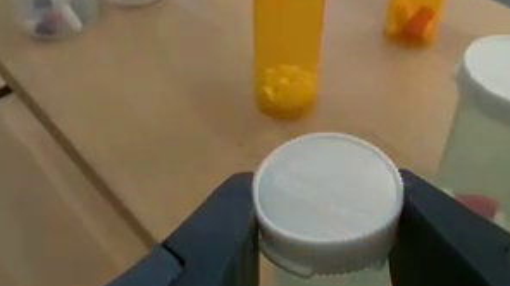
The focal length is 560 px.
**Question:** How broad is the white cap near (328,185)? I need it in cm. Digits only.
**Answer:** 2.4

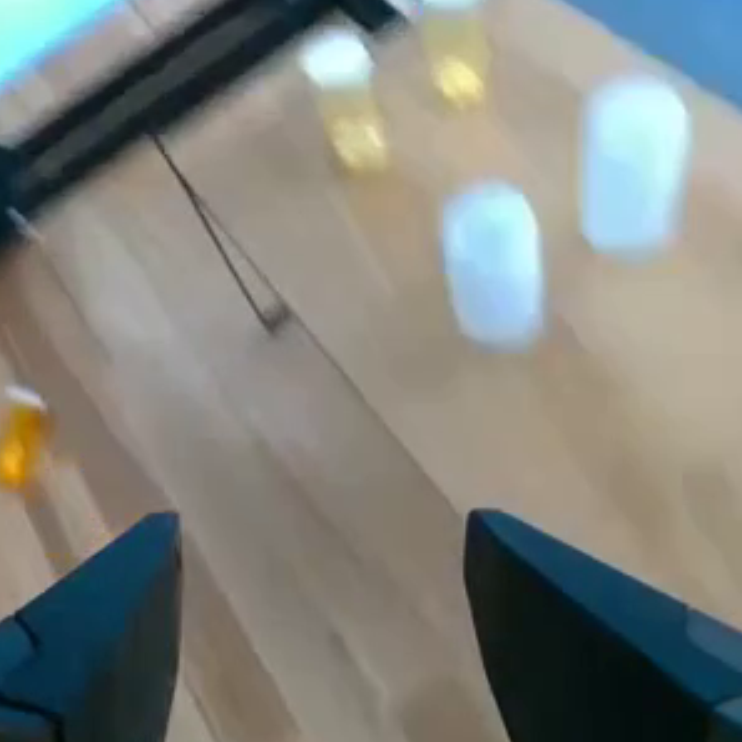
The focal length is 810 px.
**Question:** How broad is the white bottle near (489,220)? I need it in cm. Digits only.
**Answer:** 3.2

